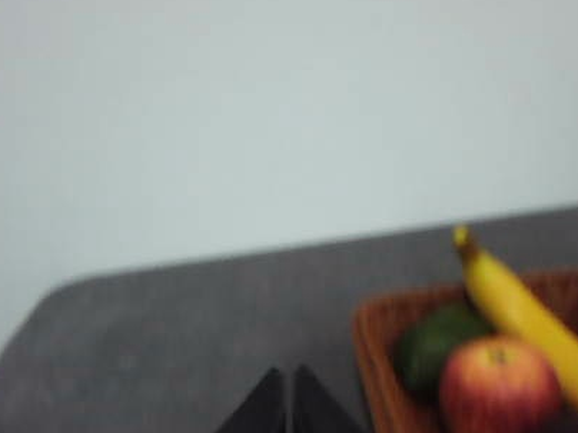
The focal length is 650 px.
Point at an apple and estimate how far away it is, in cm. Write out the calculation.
Pixel: (497, 396)
Endpoints: (450, 428), (540, 353)
Apparent size = sqrt((540 - 450)**2 + (428 - 353)**2) = 117 px
Actual size ~ 6.7 cm
Distance from the camera = focal length * actual size / apparent size = 650 * 6.7 / 117 = 37.2 cm
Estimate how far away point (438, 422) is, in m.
0.42
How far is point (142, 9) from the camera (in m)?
0.65
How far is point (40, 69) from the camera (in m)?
0.67
